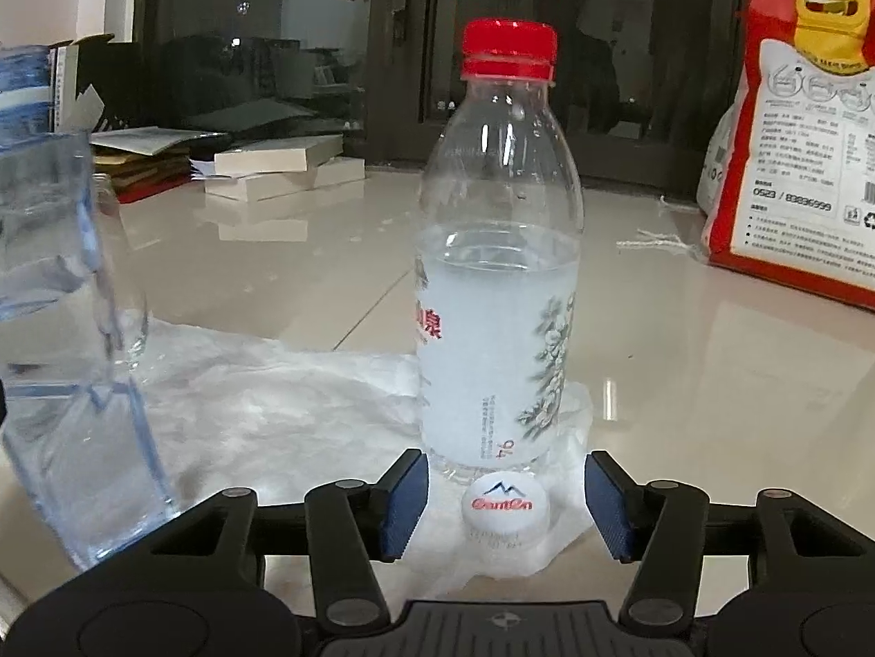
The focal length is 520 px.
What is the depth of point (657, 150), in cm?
83.0
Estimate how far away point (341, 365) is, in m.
0.285
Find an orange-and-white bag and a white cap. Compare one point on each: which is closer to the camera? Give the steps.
Orange-and-white bag: at (811, 198), depth ≈ 43.4 cm
White cap: at (507, 507), depth ≈ 17.6 cm
Depths: 17.6 < 43.4
Closer to the camera: white cap
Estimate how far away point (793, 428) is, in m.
0.266
